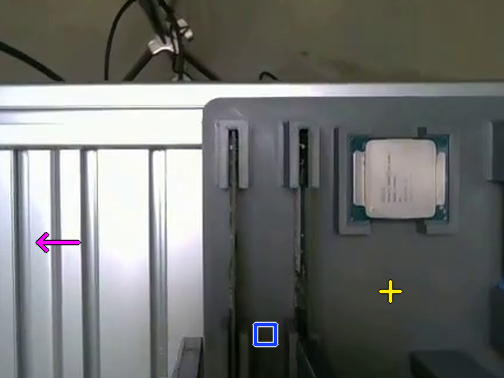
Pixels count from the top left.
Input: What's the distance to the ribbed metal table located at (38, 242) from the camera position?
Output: 257 mm.
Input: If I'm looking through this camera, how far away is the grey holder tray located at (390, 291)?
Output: 266 mm.
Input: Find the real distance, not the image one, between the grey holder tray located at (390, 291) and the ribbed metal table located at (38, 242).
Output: 202 mm.
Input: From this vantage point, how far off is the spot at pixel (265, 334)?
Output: 259 mm.
